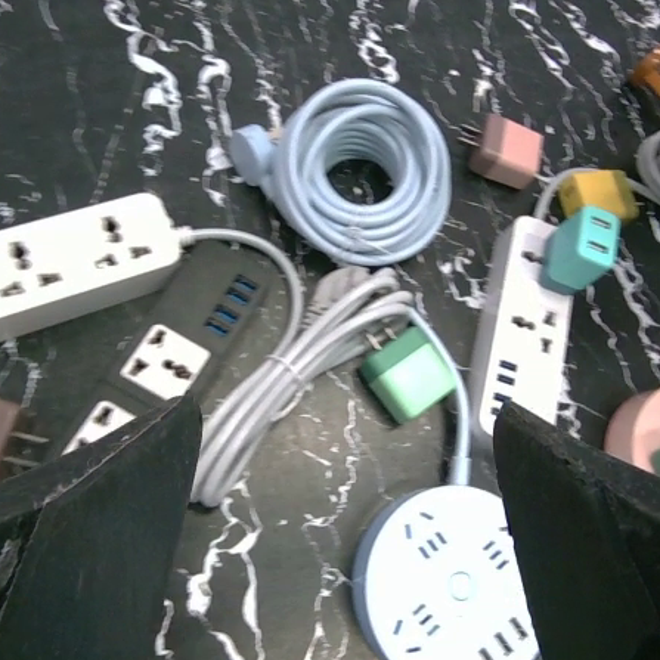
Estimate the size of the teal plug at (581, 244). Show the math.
True size ≈ 5.3 cm
Edge pixels: (574, 291), (588, 207)
Size in the image = sqrt((588 - 574)^2 + (291 - 207)^2) = 85 px
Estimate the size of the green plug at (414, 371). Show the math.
True size ≈ 4.5 cm
Edge pixels: (378, 396), (439, 354)
Size in the image = sqrt((439 - 378)^2 + (396 - 354)^2) = 74 px
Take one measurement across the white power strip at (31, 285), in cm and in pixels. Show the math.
True size ≈ 5.5 cm
Edge pixels: (15, 228), (43, 326)
Size in the image = sqrt((43 - 15)^2 + (326 - 228)^2) = 102 px
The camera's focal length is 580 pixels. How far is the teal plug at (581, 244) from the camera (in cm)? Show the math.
Distance from the camera = focal length * true size / size in the image = 580 * 5.3 / 85 = 36.2 cm
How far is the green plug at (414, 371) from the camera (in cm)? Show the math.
Distance from the camera = focal length * true size / size in the image = 580 * 4.5 / 74 = 35.3 cm
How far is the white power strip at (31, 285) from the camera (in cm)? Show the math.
Distance from the camera = focal length * true size / size in the image = 580 * 5.5 / 102 = 31.3 cm
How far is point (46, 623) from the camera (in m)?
0.077
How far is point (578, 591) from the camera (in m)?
0.093
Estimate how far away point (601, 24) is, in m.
0.527
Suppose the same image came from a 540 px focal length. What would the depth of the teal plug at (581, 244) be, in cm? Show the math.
Distance from the camera = focal length * true size / size in the image = 540 * 5.3 / 85 = 33.7 cm
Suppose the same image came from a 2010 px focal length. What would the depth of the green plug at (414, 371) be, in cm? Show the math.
Distance from the camera = focal length * true size / size in the image = 2010 * 4.5 / 74 = 122.2 cm
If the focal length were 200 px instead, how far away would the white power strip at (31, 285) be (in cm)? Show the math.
Distance from the camera = focal length * true size / size in the image = 200 * 5.5 / 102 = 10.8 cm
